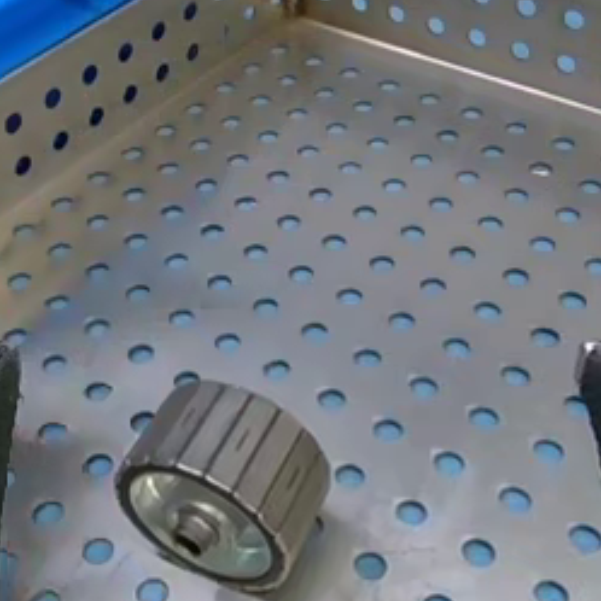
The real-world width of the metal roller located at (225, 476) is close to 3.6 centimetres.
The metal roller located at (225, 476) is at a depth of 16.6 centimetres.
